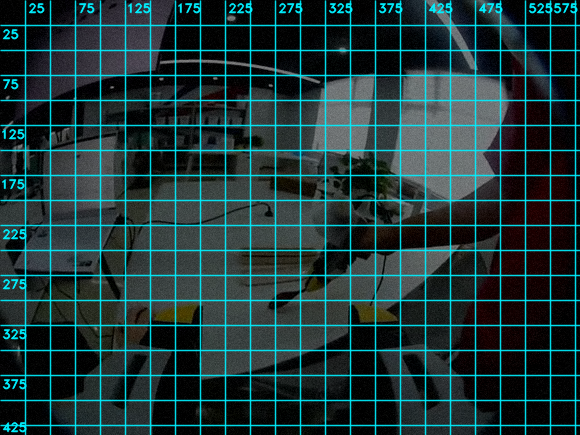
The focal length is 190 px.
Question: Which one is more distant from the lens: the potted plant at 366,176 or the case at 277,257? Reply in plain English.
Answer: Looks like the potted plant.

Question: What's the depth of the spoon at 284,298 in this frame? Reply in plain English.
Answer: 38.8 cm, roughly.

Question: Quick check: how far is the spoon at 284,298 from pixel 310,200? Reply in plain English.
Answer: That's roughly 82.5 cm.

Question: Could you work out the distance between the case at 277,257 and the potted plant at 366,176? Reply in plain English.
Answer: That's roughly 85.8 cm.

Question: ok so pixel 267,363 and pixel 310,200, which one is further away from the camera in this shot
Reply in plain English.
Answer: The more distant is pixel 310,200.

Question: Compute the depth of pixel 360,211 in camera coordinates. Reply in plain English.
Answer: The depth is 111.3 cm.

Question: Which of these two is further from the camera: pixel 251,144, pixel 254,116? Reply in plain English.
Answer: Pixel 254,116, I'd say.

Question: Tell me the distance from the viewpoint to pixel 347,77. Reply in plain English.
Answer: Its depth is about 322.8 cm.

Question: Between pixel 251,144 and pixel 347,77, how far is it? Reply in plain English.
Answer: Estimated: 265.5 cm.

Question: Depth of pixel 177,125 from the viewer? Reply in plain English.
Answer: It's 443.2 cm away.

